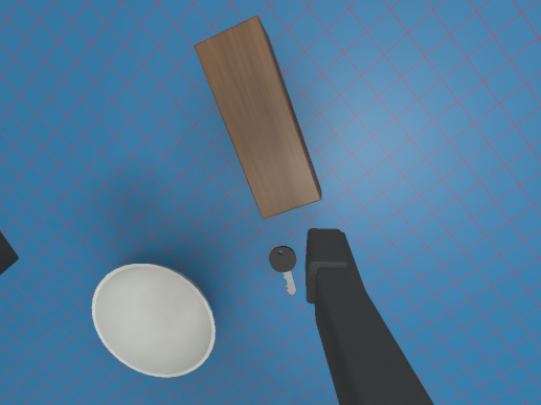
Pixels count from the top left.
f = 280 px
**how much distance between gripper fingers and the block
[a] 19.2 cm [b] 11.3 cm**
b

**Which one's closer to the fingers, the key or the bowl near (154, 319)?
[a] the bowl [b] the key**
b

**With respect to the gripper, is pixel (17, 356) located on the left or on the right?
[a] left [b] right**
a

**Determine the left-right offset of pixel (497, 29) from the fingertips.
[a] right by 17.6 cm [b] left by 17.6 cm**
a

**if the hand moves 9 cm straight ahead, does it still fall short of pixel (497, 29)
[a] No [b] Yes**
b

